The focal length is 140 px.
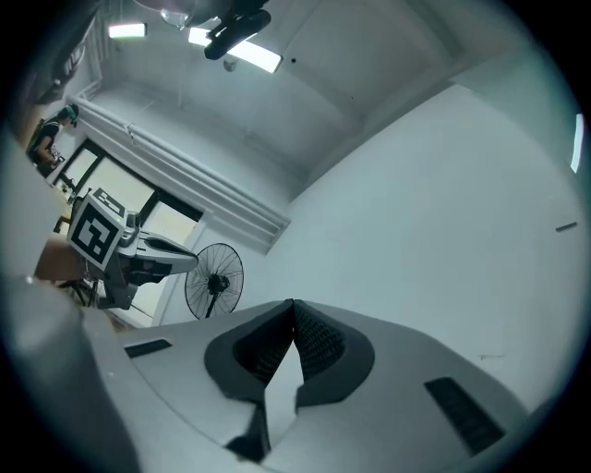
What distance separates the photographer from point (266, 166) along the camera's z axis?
222.0 centimetres

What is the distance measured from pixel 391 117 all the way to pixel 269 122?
5.600 ft

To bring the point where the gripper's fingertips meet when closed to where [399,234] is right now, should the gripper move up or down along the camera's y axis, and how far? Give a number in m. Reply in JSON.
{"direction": "up", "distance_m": 0.052}

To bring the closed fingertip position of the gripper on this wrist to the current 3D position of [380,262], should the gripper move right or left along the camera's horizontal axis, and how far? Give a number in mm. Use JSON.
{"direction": "right", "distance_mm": 350}

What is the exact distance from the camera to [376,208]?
2.120 ft

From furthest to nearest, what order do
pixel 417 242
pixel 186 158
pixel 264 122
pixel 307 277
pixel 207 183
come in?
pixel 264 122
pixel 207 183
pixel 186 158
pixel 307 277
pixel 417 242

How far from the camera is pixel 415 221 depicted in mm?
432

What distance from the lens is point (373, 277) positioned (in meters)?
0.494

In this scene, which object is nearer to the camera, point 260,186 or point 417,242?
point 417,242

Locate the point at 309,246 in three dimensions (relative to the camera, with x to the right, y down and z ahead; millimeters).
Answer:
(122, 95, 1071)

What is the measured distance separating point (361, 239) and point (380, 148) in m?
0.728

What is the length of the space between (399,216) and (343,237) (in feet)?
1.063

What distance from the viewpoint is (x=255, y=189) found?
2042 mm

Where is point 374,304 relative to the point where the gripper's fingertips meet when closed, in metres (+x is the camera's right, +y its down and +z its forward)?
(0.297, 0.202, 0.326)

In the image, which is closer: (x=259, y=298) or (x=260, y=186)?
(x=259, y=298)

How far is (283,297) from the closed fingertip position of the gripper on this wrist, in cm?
102.2

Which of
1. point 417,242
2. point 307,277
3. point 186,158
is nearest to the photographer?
point 417,242

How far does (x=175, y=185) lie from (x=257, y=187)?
3.894ft

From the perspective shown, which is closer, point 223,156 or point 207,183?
point 207,183

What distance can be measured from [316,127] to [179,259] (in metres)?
2.277

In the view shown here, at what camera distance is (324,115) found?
1.475 metres

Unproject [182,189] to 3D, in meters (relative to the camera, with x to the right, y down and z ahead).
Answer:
(-1.546, -0.611, 1.585)

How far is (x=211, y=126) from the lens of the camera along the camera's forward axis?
1.850 m

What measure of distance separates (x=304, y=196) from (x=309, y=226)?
2.464 ft

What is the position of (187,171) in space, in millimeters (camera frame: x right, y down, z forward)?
(-1280, -755, 1363)

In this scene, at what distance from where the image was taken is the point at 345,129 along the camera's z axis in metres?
1.556

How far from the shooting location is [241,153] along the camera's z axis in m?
2.038
